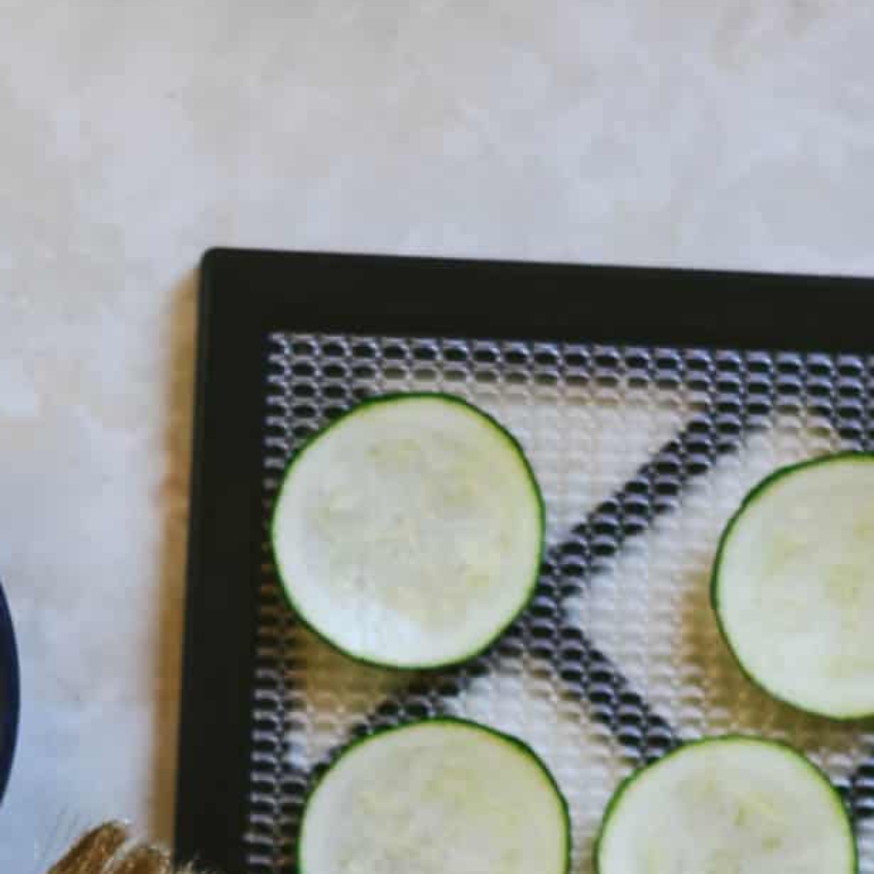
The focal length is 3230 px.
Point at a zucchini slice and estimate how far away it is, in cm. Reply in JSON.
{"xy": [409, 530], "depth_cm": 57.6}
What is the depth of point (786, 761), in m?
0.571
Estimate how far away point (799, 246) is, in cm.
59.2
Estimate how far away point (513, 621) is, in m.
0.579
